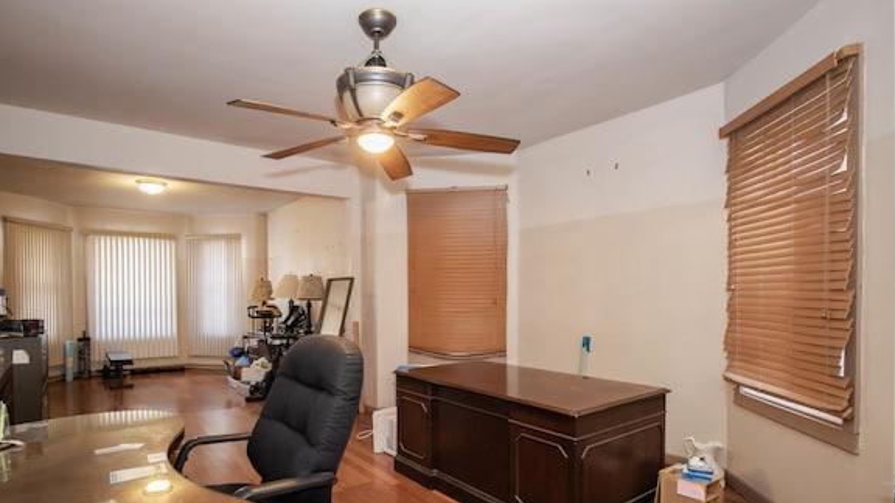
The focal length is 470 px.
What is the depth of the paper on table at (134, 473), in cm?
145.5
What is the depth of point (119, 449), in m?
1.68
